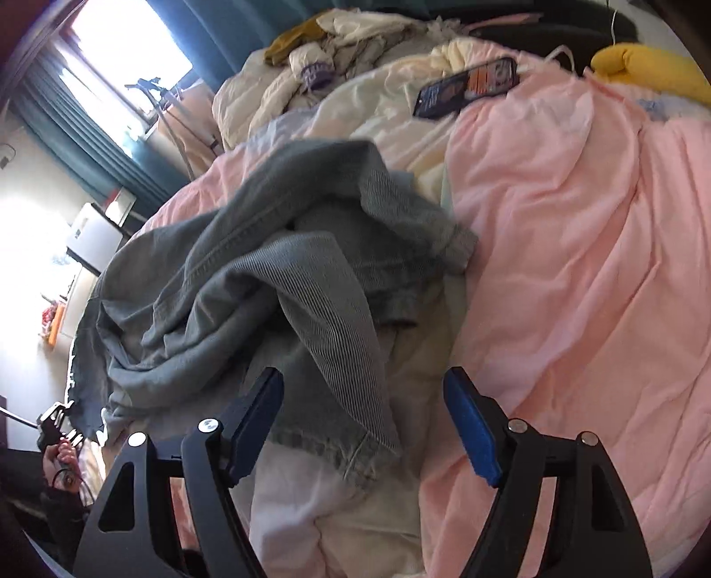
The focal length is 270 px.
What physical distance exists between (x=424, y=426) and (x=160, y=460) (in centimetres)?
14.5

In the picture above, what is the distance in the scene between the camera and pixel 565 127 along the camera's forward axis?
12.8 cm

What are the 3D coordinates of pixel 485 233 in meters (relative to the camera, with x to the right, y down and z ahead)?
(0.076, -0.040, 0.151)

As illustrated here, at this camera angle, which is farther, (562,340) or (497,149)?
(497,149)

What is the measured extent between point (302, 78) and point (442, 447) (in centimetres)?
89.4

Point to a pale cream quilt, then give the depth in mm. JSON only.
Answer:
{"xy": [337, 511], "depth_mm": 139}

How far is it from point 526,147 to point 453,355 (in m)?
0.151

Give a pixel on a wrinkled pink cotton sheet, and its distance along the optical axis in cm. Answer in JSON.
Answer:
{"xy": [577, 249], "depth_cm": 11.2}

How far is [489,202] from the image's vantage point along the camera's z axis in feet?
0.499

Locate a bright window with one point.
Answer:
[129, 49]

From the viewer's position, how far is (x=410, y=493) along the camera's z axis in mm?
134

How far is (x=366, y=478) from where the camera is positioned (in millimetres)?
140

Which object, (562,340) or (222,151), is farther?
(222,151)

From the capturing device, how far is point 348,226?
16.8cm

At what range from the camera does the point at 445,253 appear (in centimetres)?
15.1

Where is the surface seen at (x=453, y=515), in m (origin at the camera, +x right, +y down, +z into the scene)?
(0.049, 0.114, 0.104)

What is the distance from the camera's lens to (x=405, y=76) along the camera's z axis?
294 millimetres

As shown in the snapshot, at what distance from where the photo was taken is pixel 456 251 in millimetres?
150

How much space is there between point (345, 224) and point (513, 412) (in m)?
0.145

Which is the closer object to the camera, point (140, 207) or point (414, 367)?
point (414, 367)
